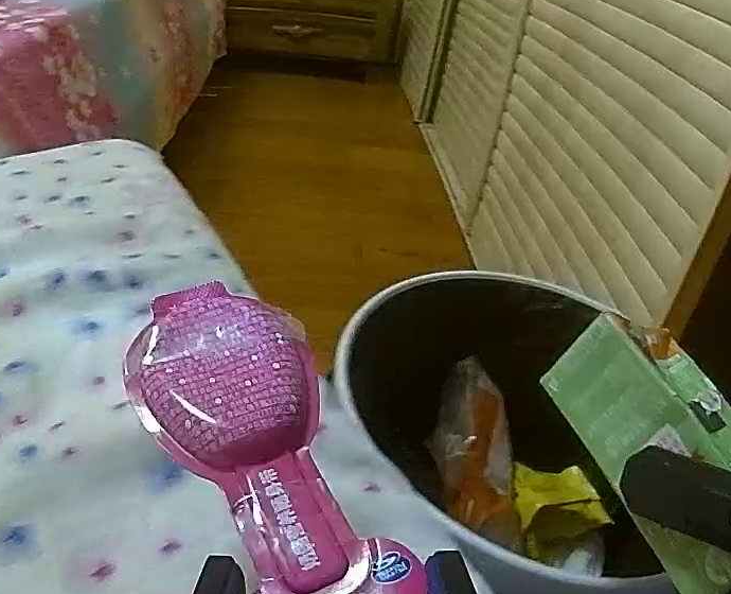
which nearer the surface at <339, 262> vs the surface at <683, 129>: The surface at <683, 129>
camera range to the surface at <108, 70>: 897mm
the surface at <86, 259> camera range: 280mm
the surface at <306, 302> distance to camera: 1136mm
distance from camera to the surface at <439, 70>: 1933mm
